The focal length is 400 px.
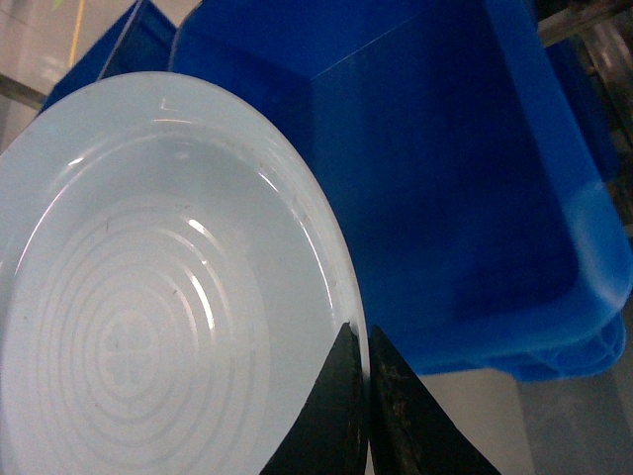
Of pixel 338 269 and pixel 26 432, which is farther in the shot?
pixel 26 432

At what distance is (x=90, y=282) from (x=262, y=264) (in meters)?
0.07

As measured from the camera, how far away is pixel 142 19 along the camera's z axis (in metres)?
0.86

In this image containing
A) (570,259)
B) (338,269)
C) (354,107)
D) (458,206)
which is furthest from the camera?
(354,107)

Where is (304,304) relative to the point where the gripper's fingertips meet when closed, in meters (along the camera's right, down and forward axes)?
(-0.014, -0.007, 0.010)

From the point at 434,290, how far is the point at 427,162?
0.14 metres

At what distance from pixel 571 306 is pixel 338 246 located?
0.09 metres

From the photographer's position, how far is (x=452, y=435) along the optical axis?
65 mm

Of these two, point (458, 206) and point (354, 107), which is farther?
point (354, 107)

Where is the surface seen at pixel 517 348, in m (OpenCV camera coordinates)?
(0.071, 0.036, 0.144)

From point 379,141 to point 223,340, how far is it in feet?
1.23

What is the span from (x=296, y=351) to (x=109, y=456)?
3.03 inches

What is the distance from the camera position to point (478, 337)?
6.01 inches

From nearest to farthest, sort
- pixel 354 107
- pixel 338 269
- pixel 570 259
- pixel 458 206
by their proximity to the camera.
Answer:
pixel 338 269, pixel 570 259, pixel 458 206, pixel 354 107

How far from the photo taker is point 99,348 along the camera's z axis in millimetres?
141

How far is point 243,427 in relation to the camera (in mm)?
115

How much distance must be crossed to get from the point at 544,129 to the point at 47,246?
20.8 centimetres

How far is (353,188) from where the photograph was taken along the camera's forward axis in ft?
1.46

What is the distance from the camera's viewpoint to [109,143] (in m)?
0.14

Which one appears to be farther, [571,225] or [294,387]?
[571,225]

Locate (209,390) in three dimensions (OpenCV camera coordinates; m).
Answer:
(-0.034, 0.043, 0.121)

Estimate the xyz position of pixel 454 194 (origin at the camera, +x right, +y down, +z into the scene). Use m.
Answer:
(0.123, -0.050, 0.366)

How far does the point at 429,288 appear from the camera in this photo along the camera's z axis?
1.112ft

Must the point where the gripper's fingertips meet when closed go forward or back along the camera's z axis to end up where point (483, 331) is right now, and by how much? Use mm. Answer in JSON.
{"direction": "forward", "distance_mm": 51}

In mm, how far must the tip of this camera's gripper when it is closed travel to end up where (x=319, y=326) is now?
11

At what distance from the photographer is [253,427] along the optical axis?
114mm

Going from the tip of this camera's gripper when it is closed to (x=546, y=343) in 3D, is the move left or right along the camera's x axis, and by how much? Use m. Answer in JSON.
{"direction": "right", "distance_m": 0.069}
